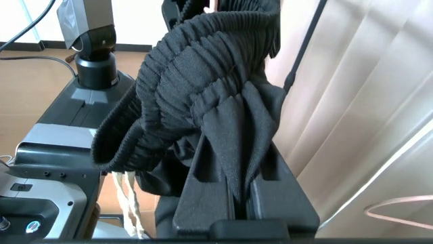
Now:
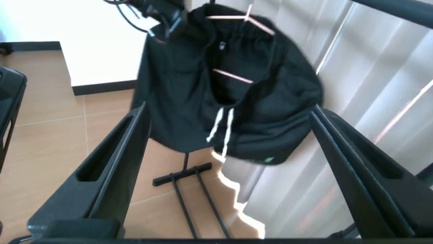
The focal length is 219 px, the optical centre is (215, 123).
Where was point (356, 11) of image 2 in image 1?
out of view
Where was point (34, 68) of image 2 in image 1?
[128, 67]
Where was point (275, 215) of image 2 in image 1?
out of view
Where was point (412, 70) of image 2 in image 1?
out of view
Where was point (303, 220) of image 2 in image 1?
out of view
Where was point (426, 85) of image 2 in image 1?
out of view
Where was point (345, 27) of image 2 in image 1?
out of view
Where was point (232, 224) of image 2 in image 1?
out of view
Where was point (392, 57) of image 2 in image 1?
out of view
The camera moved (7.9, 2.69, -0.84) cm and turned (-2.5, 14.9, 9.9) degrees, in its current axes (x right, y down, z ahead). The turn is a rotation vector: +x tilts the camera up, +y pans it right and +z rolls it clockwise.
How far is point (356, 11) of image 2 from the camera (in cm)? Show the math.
Same point in image 1: out of view, so can't triangulate
Depth by eye ≈ 56.2 cm
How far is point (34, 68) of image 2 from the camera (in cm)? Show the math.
Same point in image 1: (128, 67)
Lens distortion: small
Corrected for the turn = (128, 67) rotated by (2.5, -14.9, -9.9) degrees = (40, 71)
Disparity in x = 40 − 34 = 6 px, too small to triangulate
Depth by eye ≈ 191.1 cm
